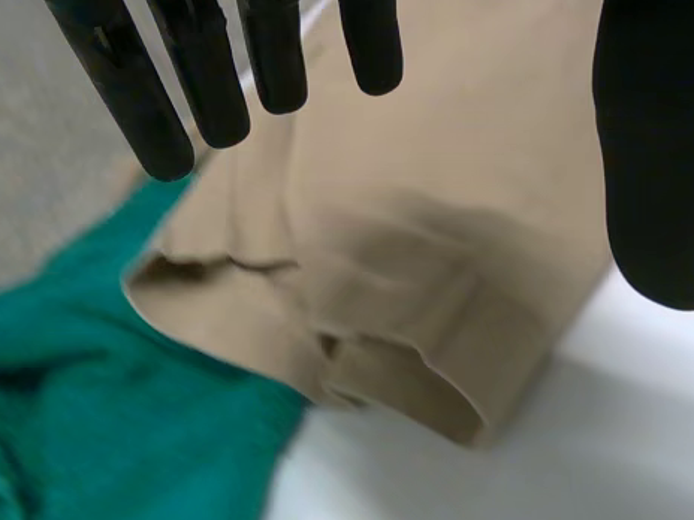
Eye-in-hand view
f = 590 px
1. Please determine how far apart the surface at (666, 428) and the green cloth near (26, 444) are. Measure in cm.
25.5 centimetres
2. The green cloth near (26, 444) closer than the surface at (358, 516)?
Nope
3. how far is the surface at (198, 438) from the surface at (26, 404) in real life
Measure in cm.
10.5 centimetres
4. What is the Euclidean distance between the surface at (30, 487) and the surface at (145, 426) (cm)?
5.2 centimetres
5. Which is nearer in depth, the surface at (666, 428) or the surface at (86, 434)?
The surface at (666, 428)
